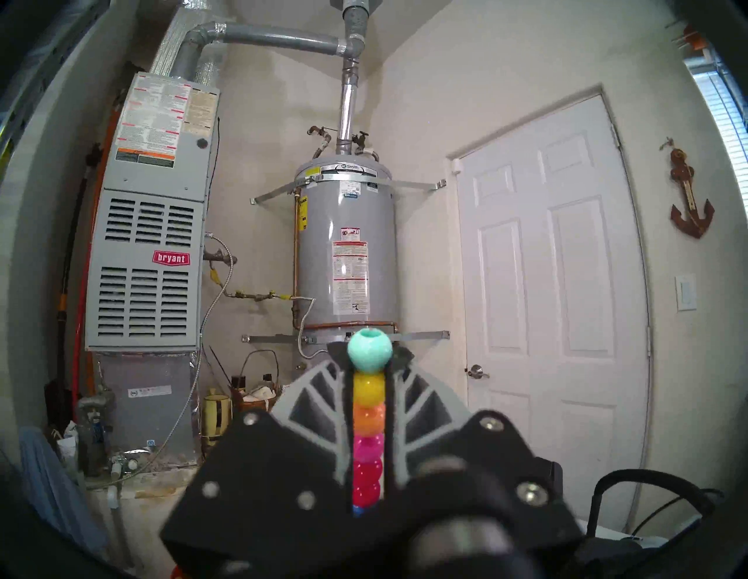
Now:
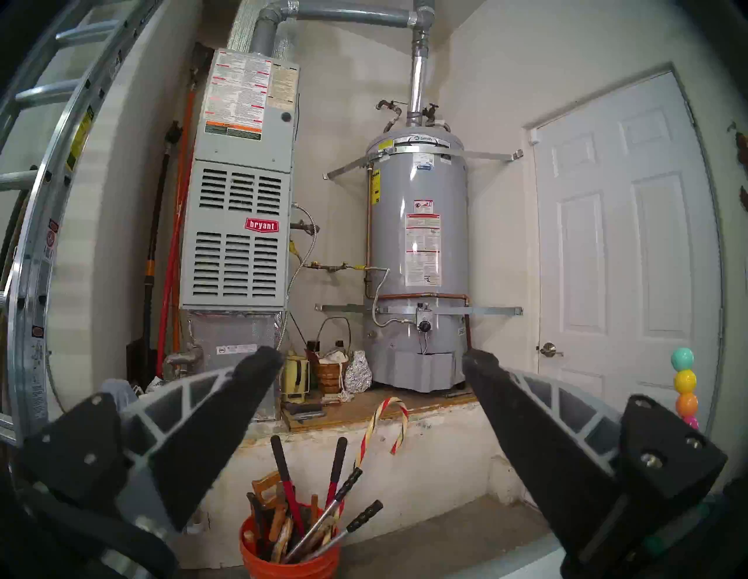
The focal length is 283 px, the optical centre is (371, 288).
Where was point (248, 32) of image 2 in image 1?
[173, 54]
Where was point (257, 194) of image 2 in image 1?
[167, 225]
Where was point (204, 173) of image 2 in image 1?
[111, 203]
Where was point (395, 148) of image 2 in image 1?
[322, 176]
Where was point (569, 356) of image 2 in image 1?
[495, 377]
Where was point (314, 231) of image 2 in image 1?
[231, 262]
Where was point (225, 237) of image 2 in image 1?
[130, 272]
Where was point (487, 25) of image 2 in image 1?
[417, 54]
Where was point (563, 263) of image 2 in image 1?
[484, 287]
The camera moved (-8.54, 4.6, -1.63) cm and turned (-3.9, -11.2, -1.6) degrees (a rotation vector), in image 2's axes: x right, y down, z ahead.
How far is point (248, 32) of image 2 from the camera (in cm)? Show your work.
Same point in image 1: (173, 54)
Lens distortion: too large to triangulate
Depth ≈ 109.9 cm
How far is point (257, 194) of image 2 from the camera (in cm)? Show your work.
Same point in image 1: (167, 225)
Lens distortion: too large to triangulate
Depth ≈ 98.5 cm
